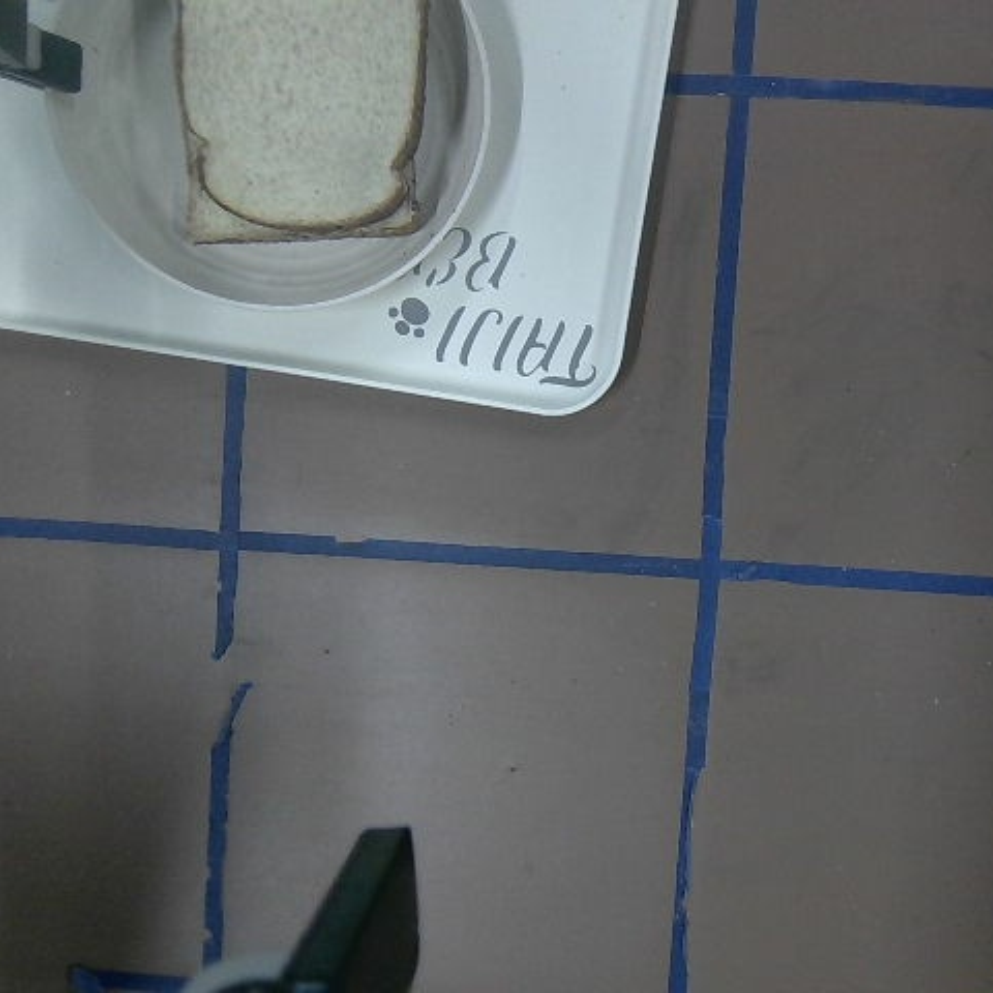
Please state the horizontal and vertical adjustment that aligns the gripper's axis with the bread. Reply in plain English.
That's 16.1 centimeters to the left and 20.9 centimeters up.

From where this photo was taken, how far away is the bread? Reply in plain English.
It's roughly 43.4 centimeters from the lens.

